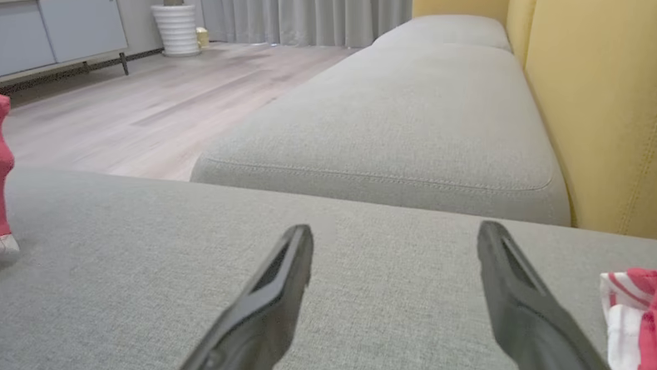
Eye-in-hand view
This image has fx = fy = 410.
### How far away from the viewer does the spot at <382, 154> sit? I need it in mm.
The depth is 568 millimetres.

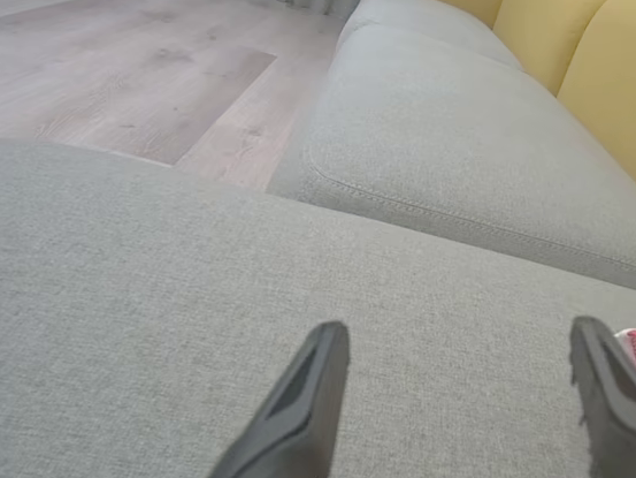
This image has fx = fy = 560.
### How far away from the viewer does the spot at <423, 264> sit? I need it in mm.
The depth is 403 millimetres.

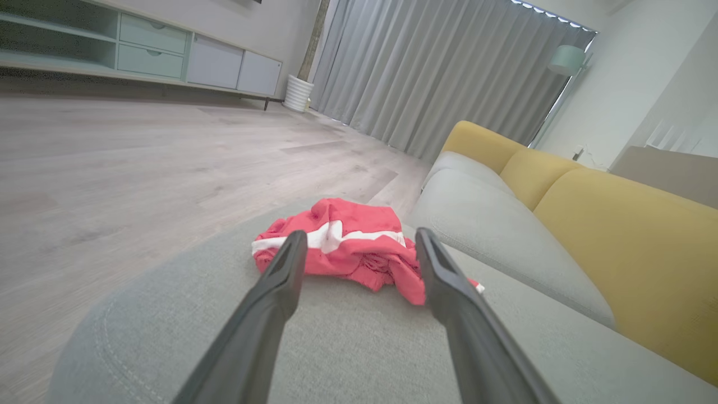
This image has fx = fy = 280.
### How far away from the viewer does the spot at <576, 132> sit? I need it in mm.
The depth is 2330 millimetres.

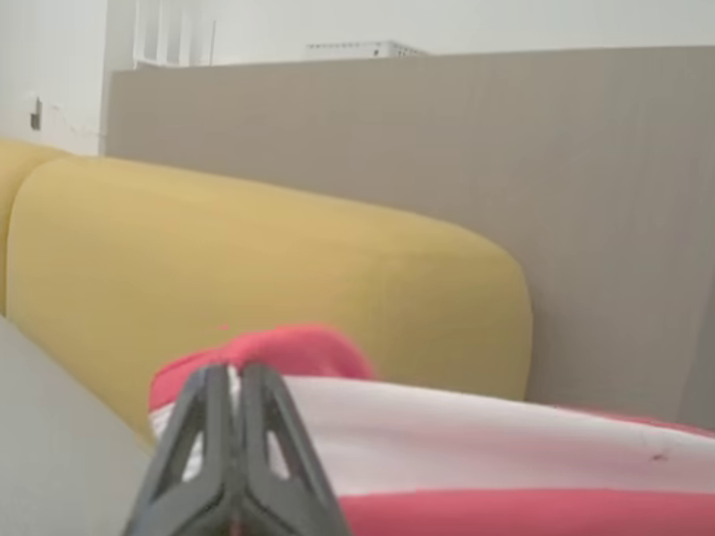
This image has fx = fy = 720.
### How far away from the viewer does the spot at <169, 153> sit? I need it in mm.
The depth is 1617 millimetres.

